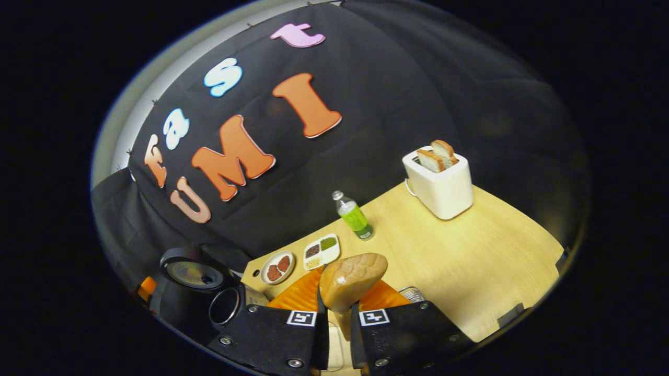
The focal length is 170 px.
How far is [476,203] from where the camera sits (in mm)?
362

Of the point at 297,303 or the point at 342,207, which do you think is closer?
the point at 297,303

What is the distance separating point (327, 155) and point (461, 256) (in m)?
0.60

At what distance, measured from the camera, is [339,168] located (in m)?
0.69

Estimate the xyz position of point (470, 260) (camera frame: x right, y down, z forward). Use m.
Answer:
(0.302, 0.174, 0.256)

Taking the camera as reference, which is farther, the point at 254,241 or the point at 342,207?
the point at 254,241

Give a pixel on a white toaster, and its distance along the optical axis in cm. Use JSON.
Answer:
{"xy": [441, 183], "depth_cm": 34.0}

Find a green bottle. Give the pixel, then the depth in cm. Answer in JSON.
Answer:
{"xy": [354, 216], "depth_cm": 49.2}

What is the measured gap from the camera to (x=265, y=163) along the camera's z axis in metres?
0.66

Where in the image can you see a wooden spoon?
(353, 279)

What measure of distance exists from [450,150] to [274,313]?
1.514 feet

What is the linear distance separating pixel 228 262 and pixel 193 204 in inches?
20.78

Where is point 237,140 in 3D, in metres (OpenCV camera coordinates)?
(-0.418, -0.249, 0.595)

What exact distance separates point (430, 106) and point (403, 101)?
0.14 metres

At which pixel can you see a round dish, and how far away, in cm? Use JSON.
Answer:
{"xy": [277, 267], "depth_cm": 65.3}

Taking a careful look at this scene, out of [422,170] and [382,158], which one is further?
[382,158]

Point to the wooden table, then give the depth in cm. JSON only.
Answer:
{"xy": [470, 250], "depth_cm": 27.4}

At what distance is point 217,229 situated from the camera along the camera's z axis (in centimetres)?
78.8

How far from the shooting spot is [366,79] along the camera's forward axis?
21.01 inches

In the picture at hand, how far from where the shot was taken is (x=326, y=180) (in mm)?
713

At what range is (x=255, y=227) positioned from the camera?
0.79 meters

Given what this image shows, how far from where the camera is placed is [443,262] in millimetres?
303

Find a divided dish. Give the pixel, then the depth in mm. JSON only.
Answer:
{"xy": [321, 250], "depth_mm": 597}
